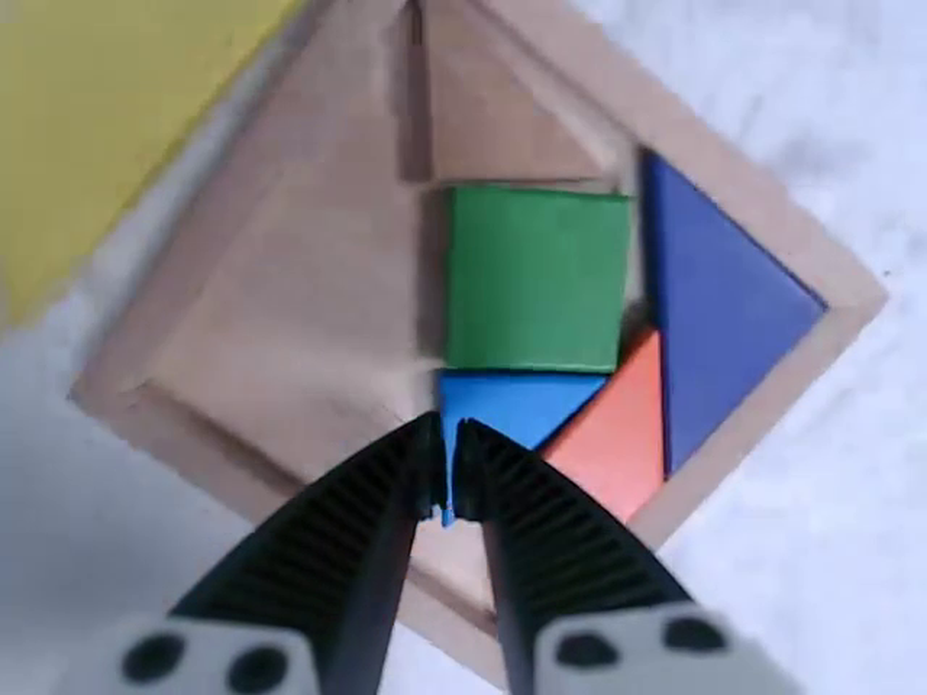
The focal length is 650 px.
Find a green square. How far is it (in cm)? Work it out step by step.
Pixel: (536, 274)
Edges: (535, 369), (541, 190)
Size in pixels = √((541 - 535)² + (369 - 190)²) = 179 px
Actual size ≈ 3.6 cm
Distance = focal length · actual size / size in pixels = 650 · 3.6 / 179 = 13.1 cm
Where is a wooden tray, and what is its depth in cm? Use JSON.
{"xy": [290, 349], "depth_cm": 13.9}
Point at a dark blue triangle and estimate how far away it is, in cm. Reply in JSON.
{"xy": [717, 304], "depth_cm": 13.1}
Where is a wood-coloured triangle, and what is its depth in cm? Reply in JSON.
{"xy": [491, 118], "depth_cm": 12.8}
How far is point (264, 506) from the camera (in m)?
0.15
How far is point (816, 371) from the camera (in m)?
0.14
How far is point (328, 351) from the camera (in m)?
0.14
